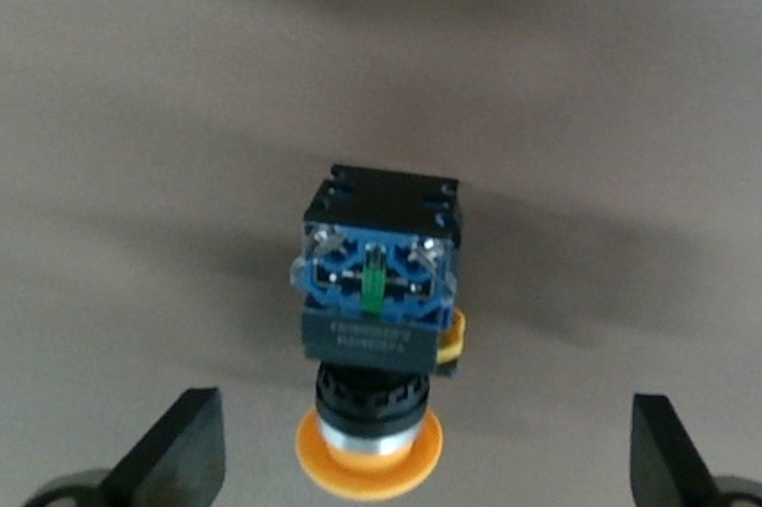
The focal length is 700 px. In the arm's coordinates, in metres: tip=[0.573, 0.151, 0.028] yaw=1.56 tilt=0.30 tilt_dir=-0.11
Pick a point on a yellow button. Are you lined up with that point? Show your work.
Yellow button: at (372, 324)
Where the gripper would land: (437, 373)
Offset right in the image ≈ -0.013 m
Offset up in the image ≈ 0.021 m
Image right, in the arm's axes = (cos(yaw), sin(yaw)) = (cos(1.56), sin(1.56)) = (0.011, 1.000)
Image up, in the arm's axes = (-sin(yaw), cos(yaw)) = (-1.000, 0.011)
Move = offset right * image right + offset up * image up = -0.013 * (0.011, 1.000) + 0.021 * (-1.000, 0.011) = (-0.021, -0.013) m
Target = tip + move = (0.573, 0.151) + (-0.021, -0.013) = (0.552, 0.138) m
Length of the move = sqrt((-0.021)^2 + (-0.013)^2) = 0.025 m
Lined up (within 0.02 m)? 0.025 >= 0.02, so no
